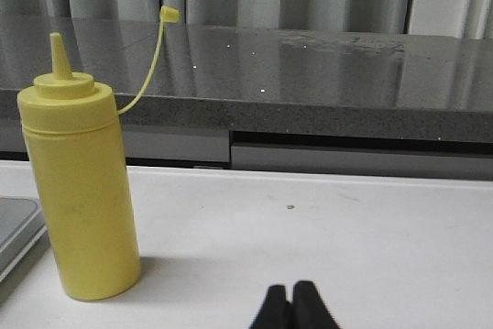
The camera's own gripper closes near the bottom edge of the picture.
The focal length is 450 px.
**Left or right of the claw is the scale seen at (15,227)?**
Left

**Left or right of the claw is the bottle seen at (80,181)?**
Left

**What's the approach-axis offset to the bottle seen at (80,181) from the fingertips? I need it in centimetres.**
19.3 cm

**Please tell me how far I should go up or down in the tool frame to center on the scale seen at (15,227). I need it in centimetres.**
9.1 cm down

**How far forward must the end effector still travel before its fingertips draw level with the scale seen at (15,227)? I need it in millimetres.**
252 mm

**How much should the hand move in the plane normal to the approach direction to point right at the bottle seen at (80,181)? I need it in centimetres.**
14.8 cm to the left, 2.9 cm down

